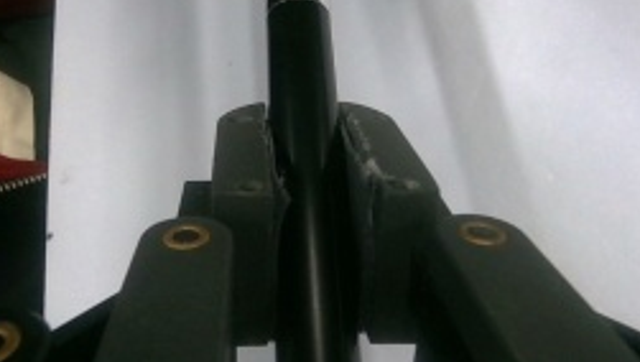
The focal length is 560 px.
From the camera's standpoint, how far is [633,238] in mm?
140

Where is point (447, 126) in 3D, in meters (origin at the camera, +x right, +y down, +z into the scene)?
(0.035, -0.015, 0.159)

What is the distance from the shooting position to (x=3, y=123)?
233mm

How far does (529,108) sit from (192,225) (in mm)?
113

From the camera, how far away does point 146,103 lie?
182 mm

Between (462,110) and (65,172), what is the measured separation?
0.13 meters

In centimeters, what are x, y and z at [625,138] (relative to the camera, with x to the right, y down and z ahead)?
(7.7, -1.1, 14.9)

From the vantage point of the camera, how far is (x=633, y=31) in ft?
0.52

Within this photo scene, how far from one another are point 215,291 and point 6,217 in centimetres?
15.2

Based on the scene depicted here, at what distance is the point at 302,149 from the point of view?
9.3 centimetres

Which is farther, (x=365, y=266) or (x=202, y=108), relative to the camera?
(x=202, y=108)

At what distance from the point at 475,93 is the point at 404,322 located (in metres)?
0.10

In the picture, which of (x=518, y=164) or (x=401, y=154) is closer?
(x=401, y=154)

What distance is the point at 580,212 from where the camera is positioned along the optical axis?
145 millimetres

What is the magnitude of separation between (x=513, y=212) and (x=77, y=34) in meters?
0.16

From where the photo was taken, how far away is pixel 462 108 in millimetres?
160

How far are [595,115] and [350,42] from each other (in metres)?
0.07

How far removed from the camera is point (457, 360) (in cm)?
6.6

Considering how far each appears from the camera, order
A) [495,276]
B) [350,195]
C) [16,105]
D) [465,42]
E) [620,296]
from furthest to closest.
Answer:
1. [16,105]
2. [465,42]
3. [620,296]
4. [350,195]
5. [495,276]

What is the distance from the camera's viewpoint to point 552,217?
14.5 centimetres

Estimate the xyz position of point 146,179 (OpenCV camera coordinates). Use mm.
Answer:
(-55, 0, 172)

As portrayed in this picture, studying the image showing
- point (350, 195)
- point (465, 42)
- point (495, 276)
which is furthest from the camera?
point (465, 42)

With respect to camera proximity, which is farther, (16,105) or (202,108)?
(16,105)
